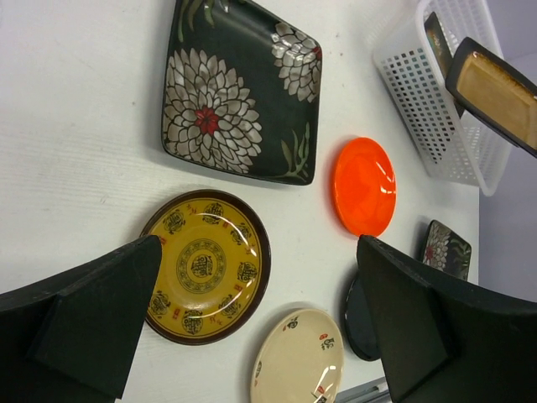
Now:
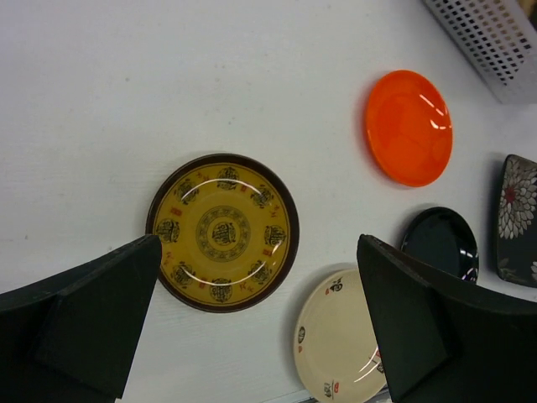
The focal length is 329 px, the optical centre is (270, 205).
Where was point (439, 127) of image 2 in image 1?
[386, 191]
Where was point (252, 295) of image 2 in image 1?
[221, 329]
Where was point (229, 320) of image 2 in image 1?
[195, 352]
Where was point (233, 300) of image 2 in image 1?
[203, 332]
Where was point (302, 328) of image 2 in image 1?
[260, 363]
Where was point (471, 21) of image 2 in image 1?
[419, 109]
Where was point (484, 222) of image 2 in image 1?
hidden
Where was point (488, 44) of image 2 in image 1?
[429, 130]
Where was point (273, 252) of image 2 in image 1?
[246, 287]
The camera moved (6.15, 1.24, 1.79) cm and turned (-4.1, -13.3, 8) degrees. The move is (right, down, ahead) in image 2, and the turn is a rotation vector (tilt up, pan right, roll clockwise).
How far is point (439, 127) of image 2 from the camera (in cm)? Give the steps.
Match in image 1: (386, 191)
Lens distortion: small
Without the rotation = (386, 191) rotated by (4.1, 13.3, -8) degrees = (477, 140)
Parallax in x = 477 - 439 = 38 px
Pixels from centre = 477 - 270 = 207 px
Depth = (focal length * move right - pixels from centre * move ahead) / parallax = (329 * 6.15 - 207 * 1.79) / 38 = (2023.35 - 370.53) / 38 = 1652.82 / 38 = 43.5 cm
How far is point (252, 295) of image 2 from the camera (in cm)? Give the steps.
Match in image 1: (221, 329)
Lens distortion: small
Without the rotation = (221, 329) rotated by (4.1, 13.3, -8) degrees = (314, 303)
Parallax in x = 314 - 252 = 62 px
Pixels from centre = 314 - 270 = 44 px
Depth = (focal length * move right - pixels from centre * move ahead) / parallax = (329 * 6.15 - 44 * 1.79) / 62 = (2023.35 - 78.76) / 62 = 1944.59 / 62 = 31.4 cm
